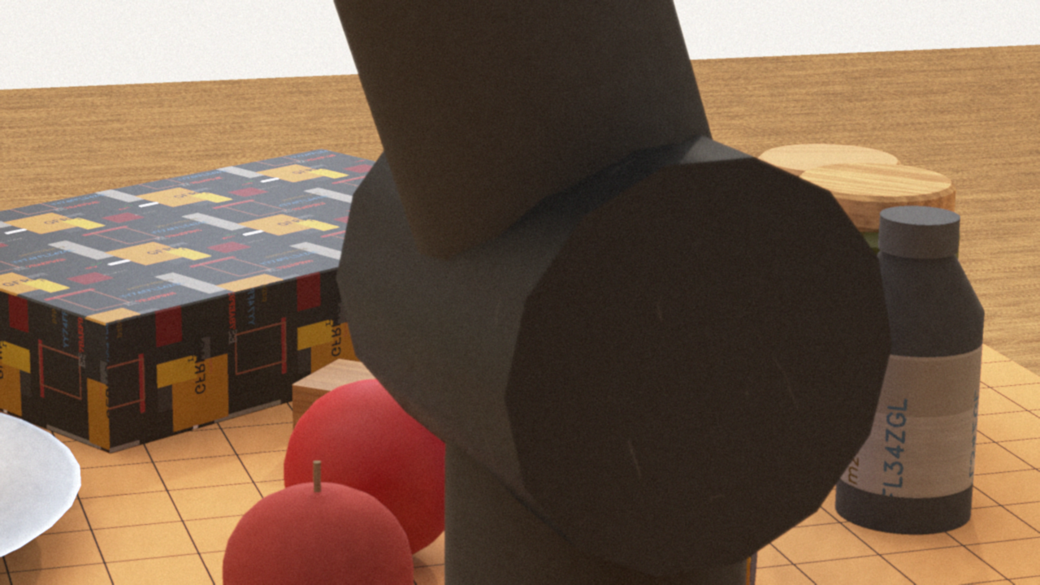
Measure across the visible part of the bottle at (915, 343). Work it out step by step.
Real span ≈ 12.5 cm
Edges: (900, 534), (926, 207)
Apparent span = √((926 − 900)² + (534 − 207)²) = 328 px
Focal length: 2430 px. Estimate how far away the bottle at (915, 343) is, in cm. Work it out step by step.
Distance = focal length × real span ÷ apparent span = 2430 × 12.5 ÷ 328 = 92.6 cm
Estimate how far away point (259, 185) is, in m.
1.223
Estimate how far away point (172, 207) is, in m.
1.176
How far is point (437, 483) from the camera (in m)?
0.862
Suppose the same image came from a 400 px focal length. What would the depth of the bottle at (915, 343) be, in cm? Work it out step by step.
Distance = focal length × real span ÷ apparent span = 400 × 12.5 ÷ 328 = 15.2 cm
